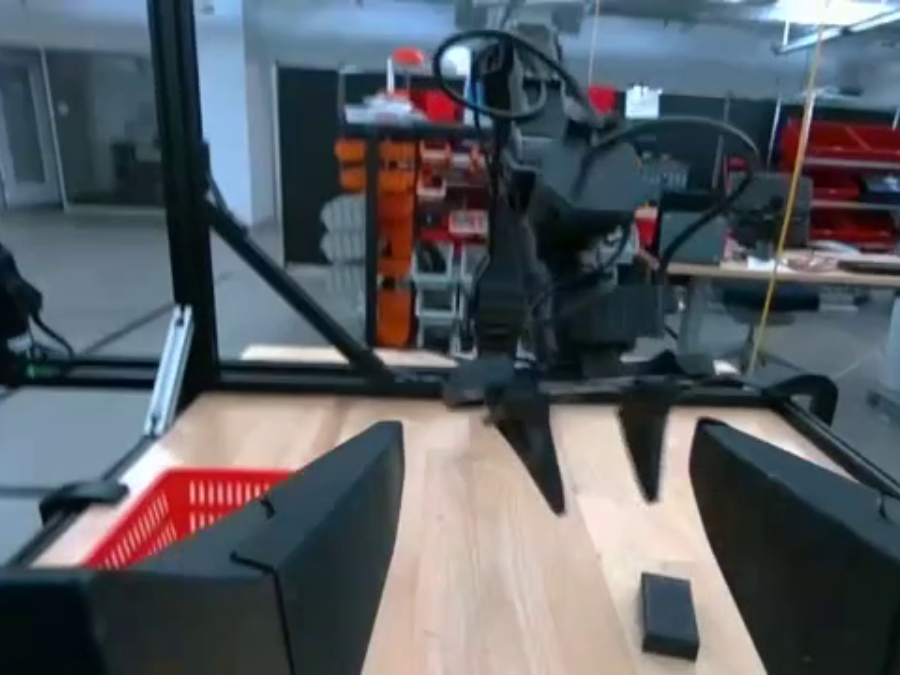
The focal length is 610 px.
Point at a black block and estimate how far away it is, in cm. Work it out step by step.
Location: (664, 597)
Opposite edges: (642, 616), (694, 616)
Size in the image = 694 - 642 = 52 px
Physical size ≈ 3.5 cm
Distance from the camera = focal length · physical size / size in the image = 610 · 3.5 / 52 = 41.1 cm
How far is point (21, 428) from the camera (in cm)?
231.7
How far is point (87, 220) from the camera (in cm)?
510.6
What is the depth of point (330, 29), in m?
4.468
